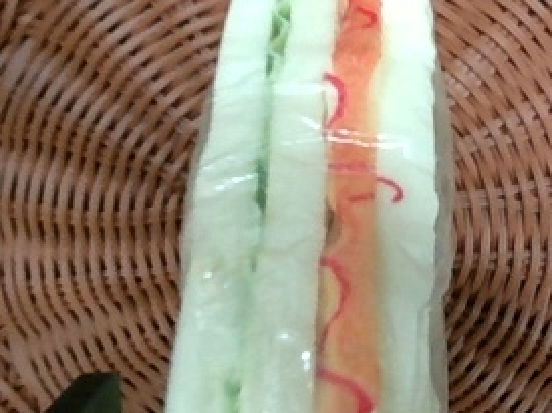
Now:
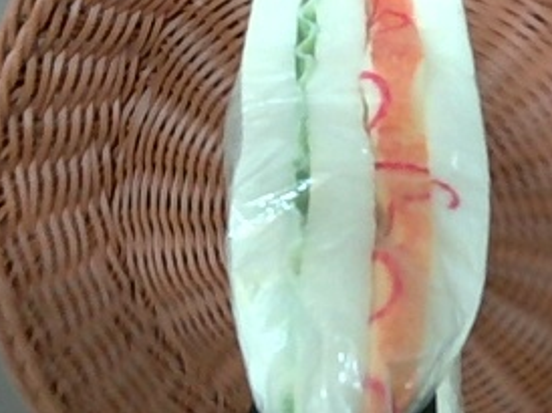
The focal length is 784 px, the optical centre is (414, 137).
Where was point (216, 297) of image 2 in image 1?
[96, 325]
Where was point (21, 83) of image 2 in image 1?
out of view
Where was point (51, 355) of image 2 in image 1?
out of view
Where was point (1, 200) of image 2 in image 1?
out of view
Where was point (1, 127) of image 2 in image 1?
out of view
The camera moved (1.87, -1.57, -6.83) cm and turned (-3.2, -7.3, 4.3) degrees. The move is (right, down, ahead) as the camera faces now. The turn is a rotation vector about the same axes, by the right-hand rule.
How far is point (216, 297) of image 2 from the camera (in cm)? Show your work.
Match in image 1: (96, 325)
Lens distortion: small
Corrected for the turn = (96, 325) rotated by (3.2, 7.3, -4.3) degrees = (223, 291)
Parallax in x = 223 - 216 = 7 px, too small to triangulate
Depth ≈ 32.1 cm
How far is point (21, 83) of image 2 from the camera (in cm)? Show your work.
Match in image 1: out of view, so can't triangulate
Depth ≈ 28.3 cm
